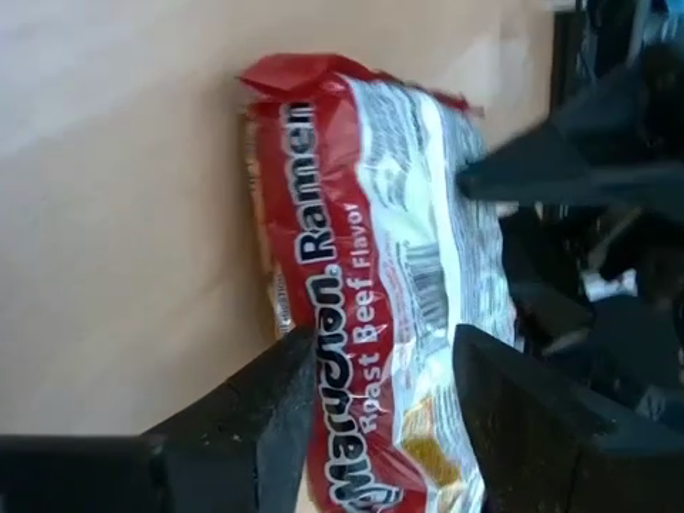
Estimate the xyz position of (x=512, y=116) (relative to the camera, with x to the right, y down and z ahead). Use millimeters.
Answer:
(116, -96, 315)

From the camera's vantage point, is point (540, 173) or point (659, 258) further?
point (659, 258)

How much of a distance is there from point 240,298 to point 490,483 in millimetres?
70

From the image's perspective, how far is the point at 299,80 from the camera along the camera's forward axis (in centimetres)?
10.4

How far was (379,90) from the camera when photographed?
0.115m

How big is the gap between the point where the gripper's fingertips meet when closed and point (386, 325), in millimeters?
4

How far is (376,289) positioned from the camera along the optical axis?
109 mm

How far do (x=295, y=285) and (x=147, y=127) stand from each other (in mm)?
45

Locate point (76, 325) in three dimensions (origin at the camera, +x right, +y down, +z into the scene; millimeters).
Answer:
(-48, 12, 82)

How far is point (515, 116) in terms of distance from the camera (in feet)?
1.046

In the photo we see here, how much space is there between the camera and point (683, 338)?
183mm

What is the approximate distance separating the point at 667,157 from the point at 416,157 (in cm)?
7.9

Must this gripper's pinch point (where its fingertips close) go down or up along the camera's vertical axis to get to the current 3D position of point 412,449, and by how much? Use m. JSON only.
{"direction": "down", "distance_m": 0.028}

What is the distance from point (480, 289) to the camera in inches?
5.49

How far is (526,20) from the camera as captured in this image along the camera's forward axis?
0.307 metres

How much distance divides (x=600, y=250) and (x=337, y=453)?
0.498 feet

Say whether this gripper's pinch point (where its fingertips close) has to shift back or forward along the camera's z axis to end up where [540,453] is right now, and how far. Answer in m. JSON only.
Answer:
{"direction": "back", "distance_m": 0.042}

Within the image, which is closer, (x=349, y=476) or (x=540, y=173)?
(x=349, y=476)

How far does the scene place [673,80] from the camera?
0.142m

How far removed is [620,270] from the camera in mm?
194

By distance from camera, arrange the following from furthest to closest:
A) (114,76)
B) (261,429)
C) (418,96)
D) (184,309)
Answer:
1. (418,96)
2. (184,309)
3. (114,76)
4. (261,429)

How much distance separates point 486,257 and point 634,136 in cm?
6.0

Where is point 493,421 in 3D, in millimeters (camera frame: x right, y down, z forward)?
(27, 30, 83)

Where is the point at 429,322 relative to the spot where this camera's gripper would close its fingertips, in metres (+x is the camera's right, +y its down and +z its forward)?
(0.013, -0.003, 0.010)

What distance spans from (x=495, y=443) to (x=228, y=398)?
0.048m

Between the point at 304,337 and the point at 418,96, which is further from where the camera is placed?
the point at 418,96

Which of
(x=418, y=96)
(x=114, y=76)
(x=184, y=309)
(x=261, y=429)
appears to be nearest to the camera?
(x=261, y=429)
